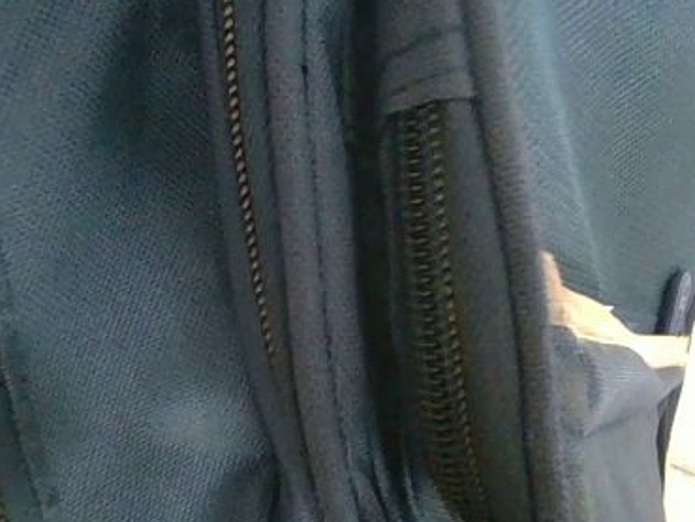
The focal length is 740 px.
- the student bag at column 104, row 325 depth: 4.6 inches
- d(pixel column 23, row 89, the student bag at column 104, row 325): 1.5 inches
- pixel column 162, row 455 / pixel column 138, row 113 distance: 2.2 inches
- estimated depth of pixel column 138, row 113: 4.5 inches
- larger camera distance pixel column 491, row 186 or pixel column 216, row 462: pixel column 216, row 462
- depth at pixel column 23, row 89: 4.1 inches
